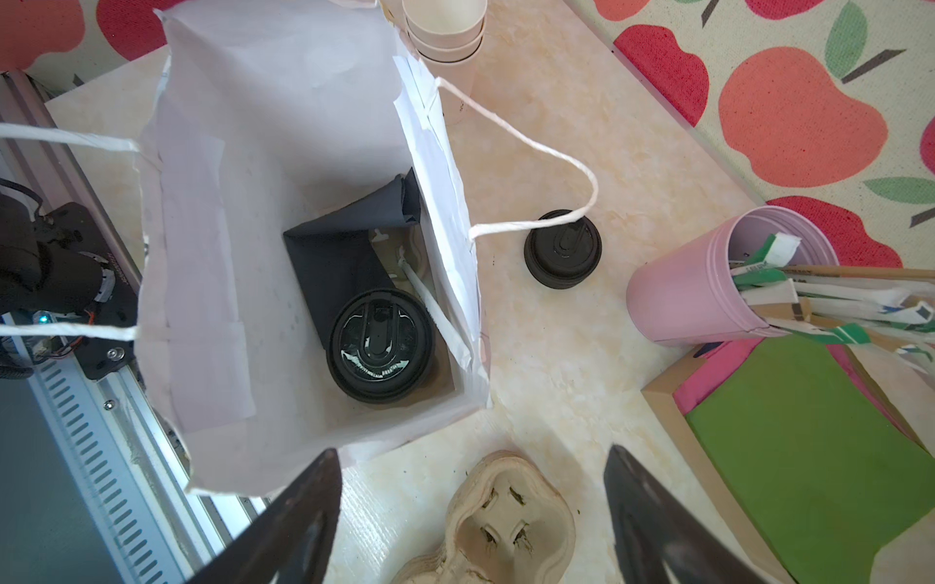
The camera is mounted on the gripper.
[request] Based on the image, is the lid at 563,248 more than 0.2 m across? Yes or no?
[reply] no
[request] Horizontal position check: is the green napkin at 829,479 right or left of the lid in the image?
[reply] right
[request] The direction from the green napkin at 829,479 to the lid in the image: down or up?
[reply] up
